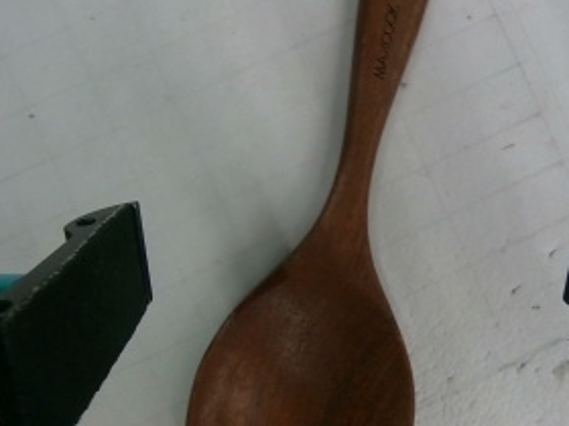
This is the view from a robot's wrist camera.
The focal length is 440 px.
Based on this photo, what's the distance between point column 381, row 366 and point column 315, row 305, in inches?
about 1.2 inches
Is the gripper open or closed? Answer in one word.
Open
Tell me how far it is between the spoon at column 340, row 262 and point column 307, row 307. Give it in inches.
about 0.7 inches
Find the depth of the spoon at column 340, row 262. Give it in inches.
about 5.6 inches
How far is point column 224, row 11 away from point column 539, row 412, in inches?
about 7.1 inches
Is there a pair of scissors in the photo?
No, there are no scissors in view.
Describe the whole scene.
A reddish-brown wooden spoon lies on a white surface with faint grid lines and some dark specks and scuffs. Its bowl is at the bottom of the photo and its handle runs up to the top, with lettering on it. A dark gripper finger shows at the left, and a sliver of something dark is at the right edge.
